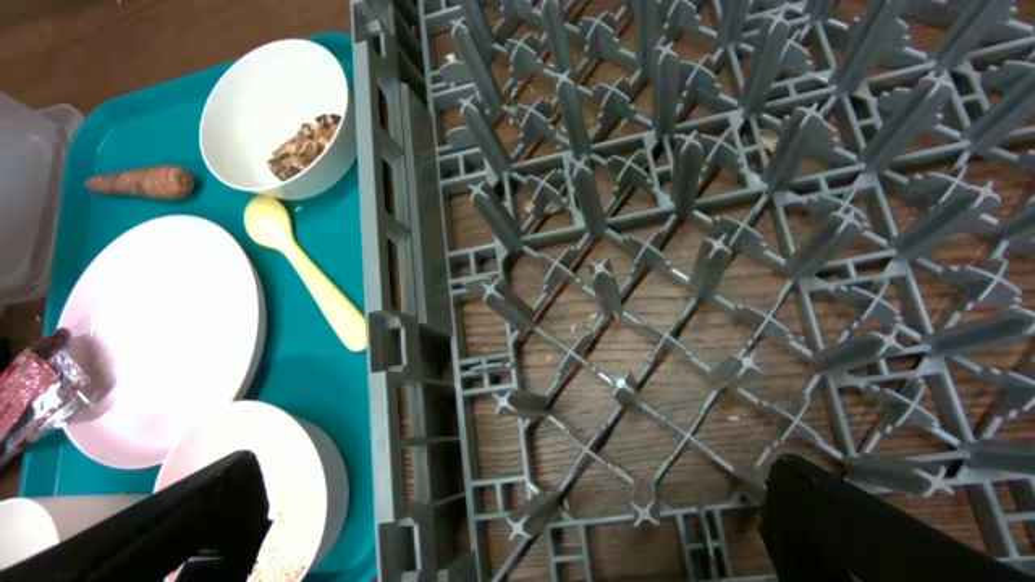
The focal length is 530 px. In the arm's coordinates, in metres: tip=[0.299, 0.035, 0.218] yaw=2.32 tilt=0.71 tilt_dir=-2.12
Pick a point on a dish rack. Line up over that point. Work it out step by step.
Dish rack: pixel (576, 322)
Going straight down, the gripper lands at: (598, 441)
Error right in the image ≈ -0.014 m
Error up in the image ≈ 0.070 m
Image right, in the arm's axes = (cos(yaw), sin(yaw)) = (cos(2.32), sin(2.32)) = (-0.681, 0.732)
Image up, in the arm's axes = (-sin(yaw), cos(yaw)) = (-0.732, -0.681)
Move = error right × image right + error up × image up = -0.014 × (-0.681, 0.732) + 0.070 × (-0.732, -0.681) = (-0.042, -0.058) m
Goal = tip + move = (0.299, 0.035) + (-0.042, -0.058) = (0.257, -0.023) m
Distance to move = √((-0.042)² + (-0.058)²) = 0.072 m
Lined up before moving (within 0.02 m)? 0.072 ≥ 0.02, so no
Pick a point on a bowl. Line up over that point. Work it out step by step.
Bowl: pixel (282, 86)
Going straight down, the gripper lands at: (598, 441)
Error right in the image ≈ -0.232 m
Error up in the image ≈ 0.258 m
Image right, in the arm's axes = (cos(yaw), sin(yaw)) = (cos(2.32), sin(2.32)) = (-0.681, 0.732)
Image up, in the arm's axes = (-sin(yaw), cos(yaw)) = (-0.732, -0.681)
Move = error right × image right + error up × image up = -0.232 × (-0.681, 0.732) + 0.258 × (-0.732, -0.681) = (-0.031, -0.346) m
Goal = tip + move = (0.299, 0.035) + (-0.031, -0.346) = (0.268, -0.311) m
Distance to move = √((-0.031)² + (-0.346)²) = 0.347 m
Lined up before moving (within 0.02 m)? 0.347 ≥ 0.02, so no
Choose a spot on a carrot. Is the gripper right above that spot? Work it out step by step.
Carrot: pixel (164, 183)
Going straight down, the gripper lands at: (598, 441)
Error right in the image ≈ -0.333 m
Error up in the image ≈ 0.190 m
Image right, in the arm's axes = (cos(yaw), sin(yaw)) = (cos(2.32), sin(2.32)) = (-0.681, 0.732)
Image up, in the arm's axes = (-sin(yaw), cos(yaw)) = (-0.732, -0.681)
Move = error right × image right + error up × image up = -0.333 × (-0.681, 0.732) + 0.190 × (-0.732, -0.681) = (0.088, -0.373) m
Goal = tip + move = (0.299, 0.035) + (0.088, -0.373) = (0.387, -0.338) m
Distance to move = √(0.088² + (-0.373)²) = 0.383 m
Lined up (within 0.02 m)? 0.383 ≥ 0.02, so no
